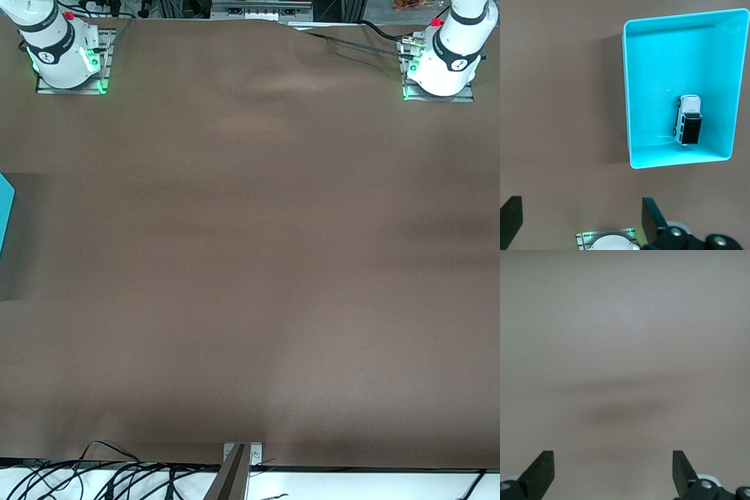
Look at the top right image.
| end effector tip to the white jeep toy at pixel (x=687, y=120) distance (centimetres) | 42.0 |
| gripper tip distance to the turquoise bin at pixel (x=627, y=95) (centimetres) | 30.4 |
